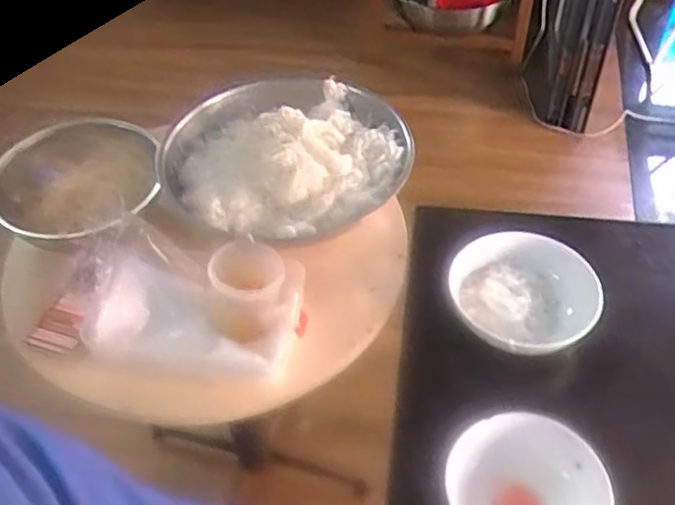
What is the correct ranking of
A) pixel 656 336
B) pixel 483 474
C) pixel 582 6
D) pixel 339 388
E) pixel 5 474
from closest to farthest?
pixel 5 474, pixel 483 474, pixel 656 336, pixel 339 388, pixel 582 6

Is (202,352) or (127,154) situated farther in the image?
(127,154)

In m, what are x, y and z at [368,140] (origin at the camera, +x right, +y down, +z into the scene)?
(0.045, -0.162, 0.997)

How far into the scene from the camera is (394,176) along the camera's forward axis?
97.0 cm

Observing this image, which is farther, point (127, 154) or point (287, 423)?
point (287, 423)

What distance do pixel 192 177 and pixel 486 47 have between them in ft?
5.207

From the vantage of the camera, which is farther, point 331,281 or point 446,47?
point 446,47

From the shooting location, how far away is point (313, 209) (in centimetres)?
90.4

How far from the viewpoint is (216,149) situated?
3.486ft

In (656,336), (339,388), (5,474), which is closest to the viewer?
(5,474)

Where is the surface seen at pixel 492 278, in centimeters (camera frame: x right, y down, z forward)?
(21.7, 3.7, 96.2)

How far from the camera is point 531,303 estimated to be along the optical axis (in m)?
0.911

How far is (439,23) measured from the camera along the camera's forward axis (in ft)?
7.468

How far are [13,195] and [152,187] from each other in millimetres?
245

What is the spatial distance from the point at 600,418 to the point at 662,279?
0.286 metres

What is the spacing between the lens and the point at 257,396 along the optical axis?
32.86 inches

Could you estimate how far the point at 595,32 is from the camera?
83.49 inches

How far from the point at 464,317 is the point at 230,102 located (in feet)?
1.659

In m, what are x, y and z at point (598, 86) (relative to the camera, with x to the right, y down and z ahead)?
(0.836, -0.532, 2.203)

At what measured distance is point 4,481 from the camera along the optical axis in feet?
0.780

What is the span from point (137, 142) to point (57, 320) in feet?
0.970

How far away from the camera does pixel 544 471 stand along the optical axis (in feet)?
2.518

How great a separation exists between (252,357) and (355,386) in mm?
719
